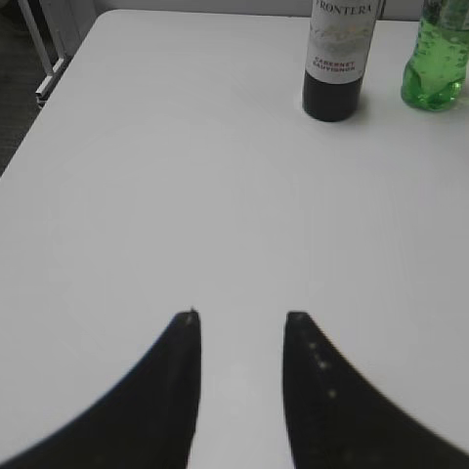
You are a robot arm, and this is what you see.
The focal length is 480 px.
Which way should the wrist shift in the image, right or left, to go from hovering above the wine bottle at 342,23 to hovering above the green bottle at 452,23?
right
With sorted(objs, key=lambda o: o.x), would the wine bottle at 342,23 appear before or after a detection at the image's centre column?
after
